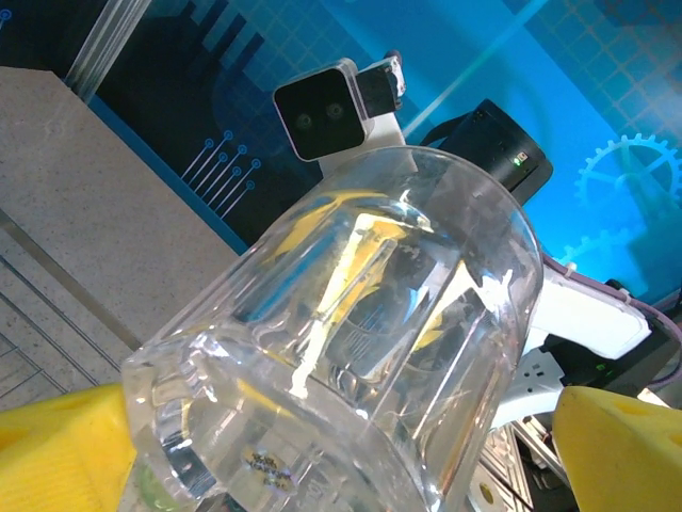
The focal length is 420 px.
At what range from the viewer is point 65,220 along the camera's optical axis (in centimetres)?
53.6

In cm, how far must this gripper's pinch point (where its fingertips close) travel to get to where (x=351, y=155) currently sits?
16.0

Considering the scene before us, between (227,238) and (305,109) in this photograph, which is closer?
(305,109)

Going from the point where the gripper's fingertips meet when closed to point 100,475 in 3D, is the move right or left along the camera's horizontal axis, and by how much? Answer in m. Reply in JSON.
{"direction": "left", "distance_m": 0.048}

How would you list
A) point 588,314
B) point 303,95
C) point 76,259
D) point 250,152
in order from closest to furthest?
point 303,95 → point 588,314 → point 76,259 → point 250,152

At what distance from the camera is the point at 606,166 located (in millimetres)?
661

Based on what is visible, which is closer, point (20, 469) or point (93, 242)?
point (20, 469)

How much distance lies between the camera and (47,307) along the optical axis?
443mm

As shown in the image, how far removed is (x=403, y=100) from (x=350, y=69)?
528 mm

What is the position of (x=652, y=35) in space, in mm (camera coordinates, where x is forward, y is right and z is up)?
(592, 449, 316)

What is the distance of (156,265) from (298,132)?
0.46 metres

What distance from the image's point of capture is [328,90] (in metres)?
0.20

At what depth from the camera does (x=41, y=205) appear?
1.722ft

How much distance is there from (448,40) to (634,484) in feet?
2.31

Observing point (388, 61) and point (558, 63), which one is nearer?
point (388, 61)

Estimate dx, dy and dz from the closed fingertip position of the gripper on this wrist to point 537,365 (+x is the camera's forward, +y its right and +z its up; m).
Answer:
(0.383, 0.226, -0.093)

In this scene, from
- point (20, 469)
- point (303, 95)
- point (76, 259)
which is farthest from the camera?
point (76, 259)

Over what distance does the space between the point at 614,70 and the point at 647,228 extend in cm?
26.0

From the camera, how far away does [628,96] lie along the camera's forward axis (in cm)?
62.3

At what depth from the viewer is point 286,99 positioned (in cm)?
21.2

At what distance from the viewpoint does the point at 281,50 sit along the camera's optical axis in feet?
2.32

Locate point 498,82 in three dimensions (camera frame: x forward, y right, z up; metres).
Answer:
(0.654, 0.249, 0.274)

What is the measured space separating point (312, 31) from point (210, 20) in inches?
7.30

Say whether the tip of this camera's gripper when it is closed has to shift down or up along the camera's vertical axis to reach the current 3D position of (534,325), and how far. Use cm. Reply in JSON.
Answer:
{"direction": "down", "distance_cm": 3.1}

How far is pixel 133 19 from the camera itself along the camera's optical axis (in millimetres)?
728

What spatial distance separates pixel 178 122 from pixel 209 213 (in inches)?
7.17

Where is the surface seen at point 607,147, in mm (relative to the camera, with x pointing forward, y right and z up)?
(652, 424, 171)
